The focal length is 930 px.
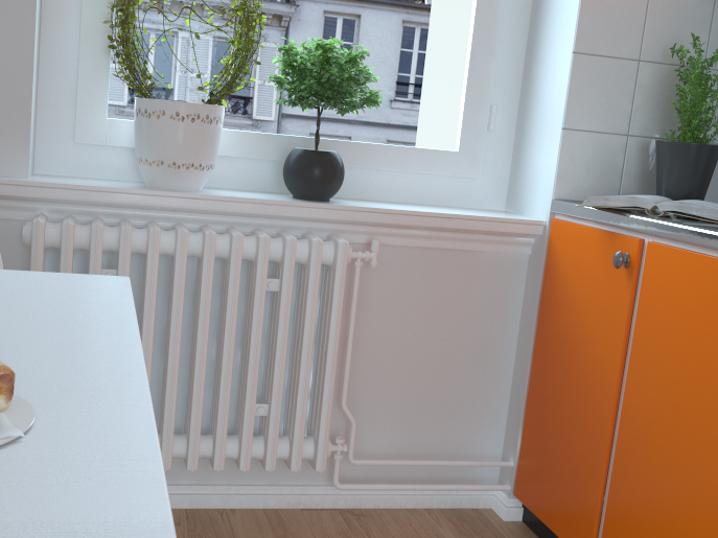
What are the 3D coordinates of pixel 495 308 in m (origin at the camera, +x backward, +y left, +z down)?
(-2.49, -0.36, 0.11)

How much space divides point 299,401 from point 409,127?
805 millimetres

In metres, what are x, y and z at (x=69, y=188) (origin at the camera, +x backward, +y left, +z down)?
(-2.08, 0.66, -0.18)

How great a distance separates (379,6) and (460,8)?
224mm

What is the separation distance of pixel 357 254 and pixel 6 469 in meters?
1.78

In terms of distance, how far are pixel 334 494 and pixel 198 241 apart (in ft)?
2.58

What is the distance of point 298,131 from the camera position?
244 centimetres

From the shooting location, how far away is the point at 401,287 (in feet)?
7.90

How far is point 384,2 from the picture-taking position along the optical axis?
244 centimetres

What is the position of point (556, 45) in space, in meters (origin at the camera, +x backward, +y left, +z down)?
(-2.42, -0.51, -0.57)

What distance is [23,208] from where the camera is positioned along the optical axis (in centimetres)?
211

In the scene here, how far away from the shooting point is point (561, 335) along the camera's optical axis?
230 centimetres

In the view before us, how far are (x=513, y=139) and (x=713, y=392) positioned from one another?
108 cm

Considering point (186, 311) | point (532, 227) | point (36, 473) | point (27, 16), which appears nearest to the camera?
point (36, 473)

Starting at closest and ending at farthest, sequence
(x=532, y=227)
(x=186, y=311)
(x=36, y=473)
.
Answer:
(x=36, y=473) → (x=186, y=311) → (x=532, y=227)

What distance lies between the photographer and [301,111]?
2.43 metres

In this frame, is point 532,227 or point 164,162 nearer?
point 164,162

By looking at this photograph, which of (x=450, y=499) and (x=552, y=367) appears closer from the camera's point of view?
(x=552, y=367)

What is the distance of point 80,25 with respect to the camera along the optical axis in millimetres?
2237

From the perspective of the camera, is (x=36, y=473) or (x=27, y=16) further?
(x=27, y=16)

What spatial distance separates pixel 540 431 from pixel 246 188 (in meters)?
0.98

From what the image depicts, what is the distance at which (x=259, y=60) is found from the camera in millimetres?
2378

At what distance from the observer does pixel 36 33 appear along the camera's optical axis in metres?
2.09
